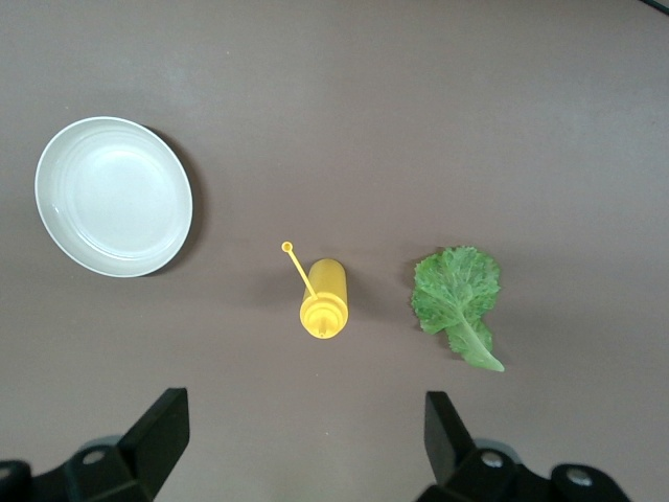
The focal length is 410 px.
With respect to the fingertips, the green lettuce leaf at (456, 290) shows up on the right side of the frame.
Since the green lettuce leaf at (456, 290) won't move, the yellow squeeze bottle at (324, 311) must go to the right in the image to meet it.
